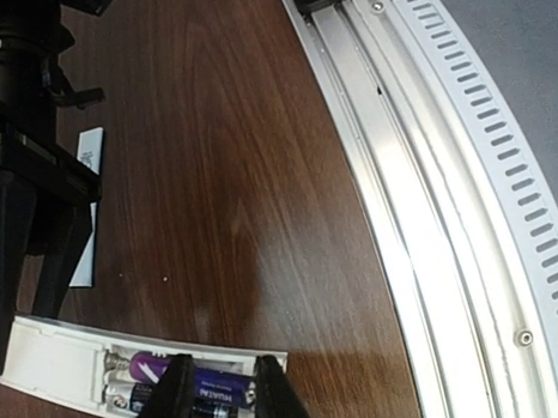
- For a straight-on approach to the purple battery at column 231, row 389, what lateral and vertical repositioning does the gripper need first (cm)?
- right 0.2 centimeters, down 1.9 centimeters
- How far is the purple battery at column 231, row 389 from where the picture was taken (cm)?
- approximately 10.8 centimeters
